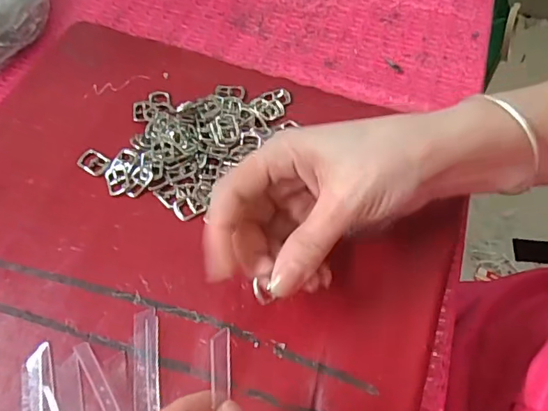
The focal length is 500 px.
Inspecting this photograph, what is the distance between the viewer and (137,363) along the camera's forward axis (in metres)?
0.254

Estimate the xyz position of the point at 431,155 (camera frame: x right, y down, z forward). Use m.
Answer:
(0.071, -0.023, 0.227)

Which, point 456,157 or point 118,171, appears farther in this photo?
point 118,171

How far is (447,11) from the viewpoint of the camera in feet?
1.397

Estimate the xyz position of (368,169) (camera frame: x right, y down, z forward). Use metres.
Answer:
(0.041, -0.016, 0.220)

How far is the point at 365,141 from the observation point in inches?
8.90

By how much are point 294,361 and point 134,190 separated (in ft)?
0.456

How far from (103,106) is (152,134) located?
51mm

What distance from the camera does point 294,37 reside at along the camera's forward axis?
0.414 metres

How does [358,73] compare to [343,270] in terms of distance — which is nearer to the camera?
[343,270]

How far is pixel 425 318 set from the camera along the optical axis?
270mm

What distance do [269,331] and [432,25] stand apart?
0.294m

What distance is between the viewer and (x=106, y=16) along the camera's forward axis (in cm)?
42.4

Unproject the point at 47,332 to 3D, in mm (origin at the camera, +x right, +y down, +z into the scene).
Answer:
(-118, 66, 262)

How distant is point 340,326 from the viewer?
10.29 inches

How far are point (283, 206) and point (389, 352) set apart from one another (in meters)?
0.092

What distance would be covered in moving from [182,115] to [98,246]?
99mm

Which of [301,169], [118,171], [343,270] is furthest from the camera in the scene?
[118,171]

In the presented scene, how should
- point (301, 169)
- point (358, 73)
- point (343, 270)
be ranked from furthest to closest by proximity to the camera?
point (358, 73) → point (343, 270) → point (301, 169)

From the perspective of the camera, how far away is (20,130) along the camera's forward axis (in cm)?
32.8

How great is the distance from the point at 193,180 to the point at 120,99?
0.088m

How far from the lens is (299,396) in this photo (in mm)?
248
